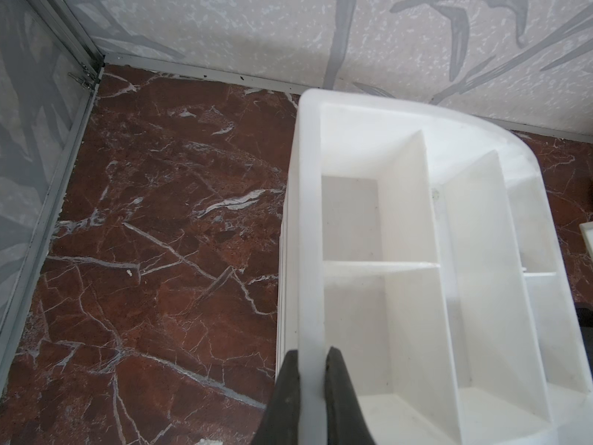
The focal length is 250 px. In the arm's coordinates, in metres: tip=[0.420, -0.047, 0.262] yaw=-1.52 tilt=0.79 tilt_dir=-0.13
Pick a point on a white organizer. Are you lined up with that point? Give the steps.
White organizer: at (308, 231)
Where the gripper would land if lowered vertically: (314, 362)
Gap right in the picture ~ -0.006 m
Gap up in the picture ~ 0.043 m
Picture right, in the arm's axes = (cos(yaw), sin(yaw)) = (cos(-1.52), sin(-1.52)) = (0.051, -0.999)
Picture up, in the arm's axes = (-sin(yaw), cos(yaw)) = (0.999, 0.051)
Move = gap right * picture right + gap up * picture up = -0.006 * (0.051, -0.999) + 0.043 * (0.999, 0.051) = (0.043, 0.008) m
Goal = tip + move = (0.420, -0.047) + (0.043, 0.008) = (0.463, -0.039) m
Distance to move = sqrt(0.043**2 + 0.008**2) = 0.044 m
Lined up (within 0.02 m)? 0.044 >= 0.02, so no
